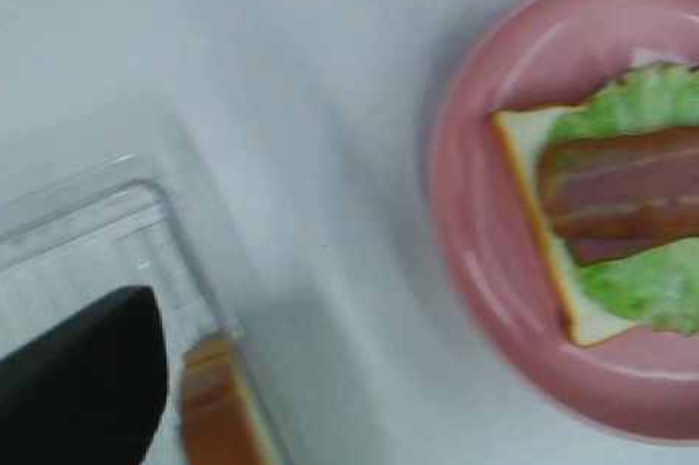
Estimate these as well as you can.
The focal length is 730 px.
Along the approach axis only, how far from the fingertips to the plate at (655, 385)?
The plate at (655, 385) is 16.8 centimetres ahead.
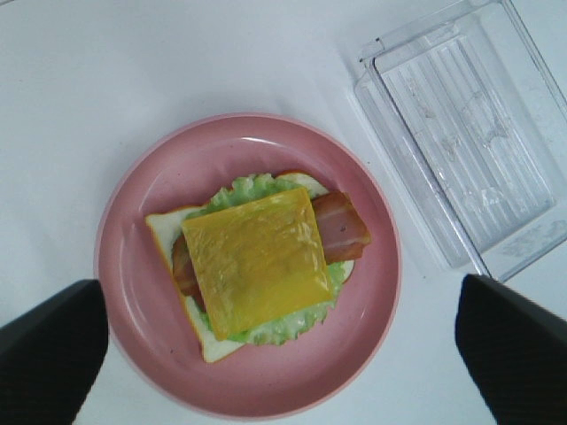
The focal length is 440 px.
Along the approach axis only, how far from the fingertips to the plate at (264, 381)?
The plate at (264, 381) is 13.9 centimetres ahead.
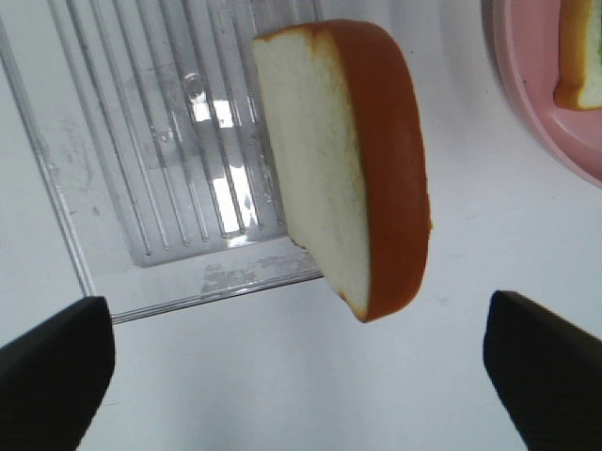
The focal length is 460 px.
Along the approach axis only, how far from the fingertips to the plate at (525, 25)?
The plate at (525, 25) is 15.6 centimetres ahead.
